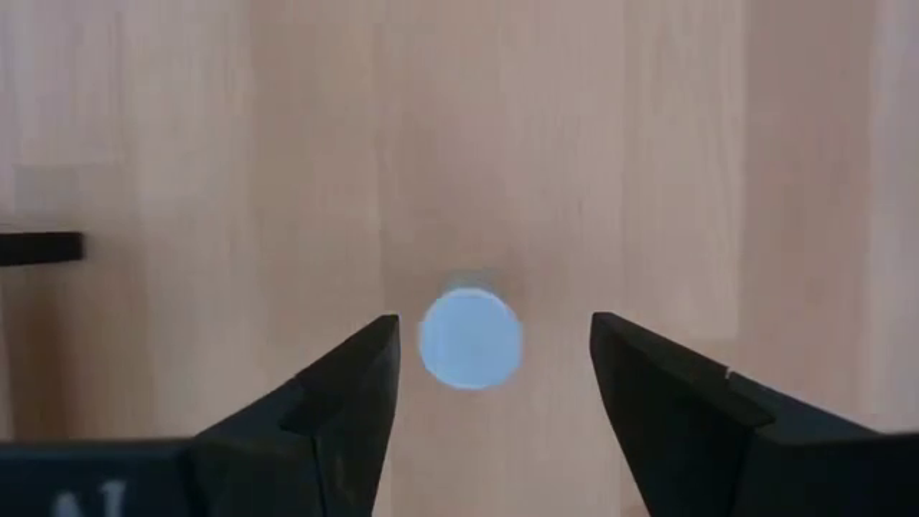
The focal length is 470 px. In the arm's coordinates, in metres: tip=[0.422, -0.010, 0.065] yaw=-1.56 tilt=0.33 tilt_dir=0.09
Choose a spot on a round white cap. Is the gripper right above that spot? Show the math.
Round white cap: at (470, 341)
Going straight down, the gripper lands at: (501, 326)
Offset right in the picture: about -0.008 m
Offset up in the picture: about -0.004 m
Picture right, in the arm's axes = (cos(yaw), sin(yaw)) = (cos(-1.56), sin(-1.56)) = (0.011, -1.000)
Picture up, in the arm's axes = (-sin(yaw), cos(yaw)) = (1.000, 0.011)
Move = offset right * picture right + offset up * picture up = -0.008 * (0.011, -1.000) + (-0.004) * (1.000, 0.011) = (-0.004, 0.008) m
Goal = tip + move = (0.422, -0.010) + (-0.004, 0.008) = (0.418, -0.002) m
Length of the move = sqrt((-0.004)^2 + 0.008^2) = 0.009 m
Lined up (within 0.02 m)? 0.009 < 0.02, so yes
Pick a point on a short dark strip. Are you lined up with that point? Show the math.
Short dark strip: at (40, 247)
Going straight down, the gripper lands at: (501, 326)
Offset right in the picture: about -0.162 m
Offset up in the picture: about 0.019 m
Picture right, in the arm's axes = (cos(yaw), sin(yaw)) = (cos(-1.56), sin(-1.56)) = (0.011, -1.000)
Picture up, in the arm's axes = (-sin(yaw), cos(yaw)) = (1.000, 0.011)
Move = offset right * picture right + offset up * picture up = -0.162 * (0.011, -1.000) + 0.019 * (1.000, 0.011) = (0.017, 0.162) m
Goal = tip + move = (0.422, -0.010) + (0.017, 0.162) = (0.439, 0.152) m
Length of the move = sqrt(0.017^2 + 0.162^2) = 0.163 m
Lined up (within 0.02 m)? 0.163 >= 0.02, so no
